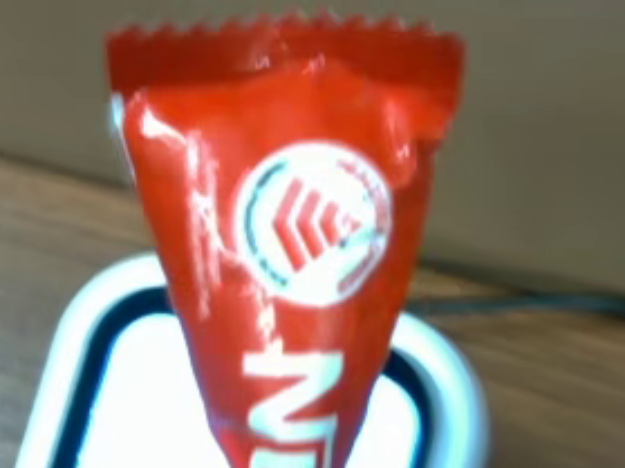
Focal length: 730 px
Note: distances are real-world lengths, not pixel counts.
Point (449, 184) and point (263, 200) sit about 15.5 cm from each other.
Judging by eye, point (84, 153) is 25.3 cm from the camera.
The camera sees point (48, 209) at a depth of 25.7 cm.
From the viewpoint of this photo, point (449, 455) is 14.0 cm away.
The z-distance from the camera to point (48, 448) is 14.2 cm.
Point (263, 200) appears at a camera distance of 6.6 cm.
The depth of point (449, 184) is 21.5 cm.
